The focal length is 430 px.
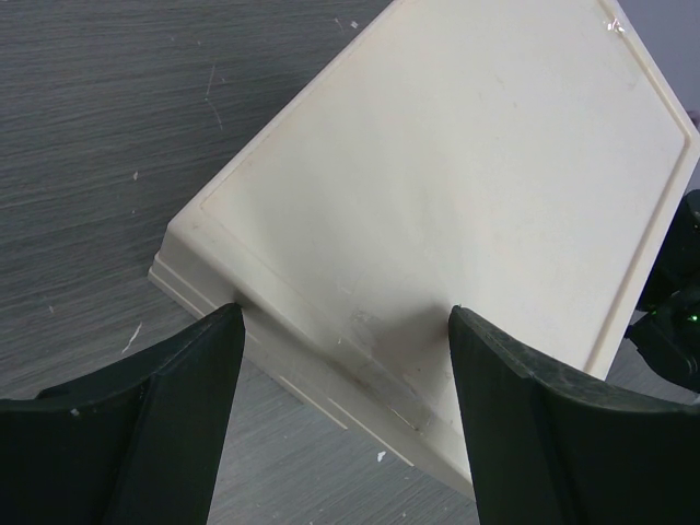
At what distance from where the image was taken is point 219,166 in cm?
35.5

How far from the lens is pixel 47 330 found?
293mm

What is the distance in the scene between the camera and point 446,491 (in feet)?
1.40

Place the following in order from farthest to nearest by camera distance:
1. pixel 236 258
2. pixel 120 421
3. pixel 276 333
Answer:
pixel 276 333 → pixel 236 258 → pixel 120 421

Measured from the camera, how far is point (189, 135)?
346mm

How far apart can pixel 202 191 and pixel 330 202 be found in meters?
0.04

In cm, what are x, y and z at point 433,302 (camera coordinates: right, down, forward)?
(2.9, 1.3, 14.7)

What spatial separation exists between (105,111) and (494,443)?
34.8 centimetres

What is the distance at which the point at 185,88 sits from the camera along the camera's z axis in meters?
0.35

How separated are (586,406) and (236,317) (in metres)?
0.10

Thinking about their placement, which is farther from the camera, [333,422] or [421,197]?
[333,422]

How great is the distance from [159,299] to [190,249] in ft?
0.77

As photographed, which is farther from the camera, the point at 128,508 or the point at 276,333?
the point at 276,333

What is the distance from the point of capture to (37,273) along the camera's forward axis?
0.961 ft

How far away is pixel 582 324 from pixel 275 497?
0.943 ft

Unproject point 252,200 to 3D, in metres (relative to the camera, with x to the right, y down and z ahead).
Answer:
(-0.028, -0.018, 0.121)

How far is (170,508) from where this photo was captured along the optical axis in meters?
0.09

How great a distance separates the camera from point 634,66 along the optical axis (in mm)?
217

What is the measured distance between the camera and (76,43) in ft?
1.03

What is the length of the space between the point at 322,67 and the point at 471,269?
321mm

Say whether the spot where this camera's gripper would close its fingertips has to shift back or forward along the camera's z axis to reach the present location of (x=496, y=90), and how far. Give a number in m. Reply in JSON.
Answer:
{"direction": "forward", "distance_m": 0.021}

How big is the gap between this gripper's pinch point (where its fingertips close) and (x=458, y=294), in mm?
41

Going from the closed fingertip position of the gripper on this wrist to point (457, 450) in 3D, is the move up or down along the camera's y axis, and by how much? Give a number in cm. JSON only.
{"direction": "down", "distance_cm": 4.7}

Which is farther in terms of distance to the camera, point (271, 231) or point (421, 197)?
point (421, 197)

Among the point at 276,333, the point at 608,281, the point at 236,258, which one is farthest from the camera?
the point at 608,281

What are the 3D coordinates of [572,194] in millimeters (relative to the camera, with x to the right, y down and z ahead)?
(97, -31, 186)

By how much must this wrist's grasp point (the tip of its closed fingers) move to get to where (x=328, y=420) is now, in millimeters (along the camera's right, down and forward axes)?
(-17, 121, 228)
